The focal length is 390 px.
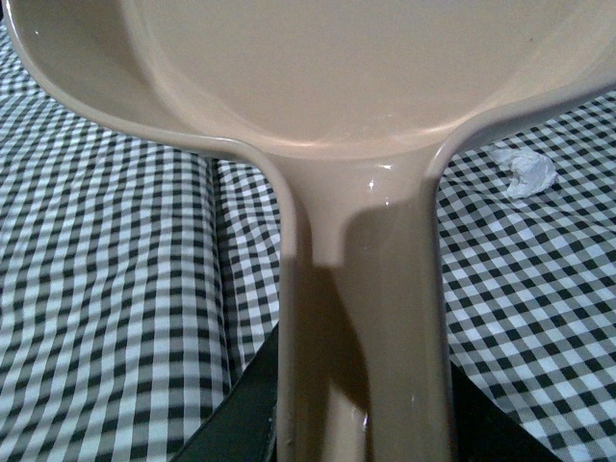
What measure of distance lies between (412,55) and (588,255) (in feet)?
1.083

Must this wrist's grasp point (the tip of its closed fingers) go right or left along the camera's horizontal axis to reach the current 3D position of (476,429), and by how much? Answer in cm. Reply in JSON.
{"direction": "right", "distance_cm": 2.0}

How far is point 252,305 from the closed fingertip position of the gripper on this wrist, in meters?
0.296

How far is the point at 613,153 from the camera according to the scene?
0.454 m

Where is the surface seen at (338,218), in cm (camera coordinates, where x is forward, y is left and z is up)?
(9.8, -0.8, 0.5)

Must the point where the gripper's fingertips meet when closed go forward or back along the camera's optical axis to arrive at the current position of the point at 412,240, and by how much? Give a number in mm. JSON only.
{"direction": "back", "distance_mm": 26}

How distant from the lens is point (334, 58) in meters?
0.149

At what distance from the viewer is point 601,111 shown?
19.89 inches

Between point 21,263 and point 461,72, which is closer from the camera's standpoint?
point 461,72

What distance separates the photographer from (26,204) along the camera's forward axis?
42.5 centimetres

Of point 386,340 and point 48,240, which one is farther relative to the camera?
point 48,240

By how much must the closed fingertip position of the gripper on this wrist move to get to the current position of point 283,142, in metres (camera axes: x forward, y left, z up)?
(0.047, 0.018, 0.057)

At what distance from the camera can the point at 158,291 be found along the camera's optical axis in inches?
12.92

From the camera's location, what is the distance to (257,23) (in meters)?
0.158

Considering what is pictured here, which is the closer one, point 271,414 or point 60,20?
point 271,414

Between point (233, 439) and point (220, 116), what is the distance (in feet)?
0.417

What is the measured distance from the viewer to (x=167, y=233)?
37.8cm

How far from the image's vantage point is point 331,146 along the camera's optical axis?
0.477 feet

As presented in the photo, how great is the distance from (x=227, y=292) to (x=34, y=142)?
0.355m

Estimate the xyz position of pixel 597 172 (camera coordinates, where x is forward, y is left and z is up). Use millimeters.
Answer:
(439, -334, 73)

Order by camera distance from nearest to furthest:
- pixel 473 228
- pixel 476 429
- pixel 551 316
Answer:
pixel 476 429 < pixel 551 316 < pixel 473 228

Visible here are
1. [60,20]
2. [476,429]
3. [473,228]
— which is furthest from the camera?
[473,228]

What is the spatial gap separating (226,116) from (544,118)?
0.375ft

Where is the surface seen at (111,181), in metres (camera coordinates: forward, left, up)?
(0.440, 0.227, 0.063)

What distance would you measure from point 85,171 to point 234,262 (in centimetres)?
21.7

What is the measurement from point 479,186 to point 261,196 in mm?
262

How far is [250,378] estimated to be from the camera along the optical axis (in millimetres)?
73
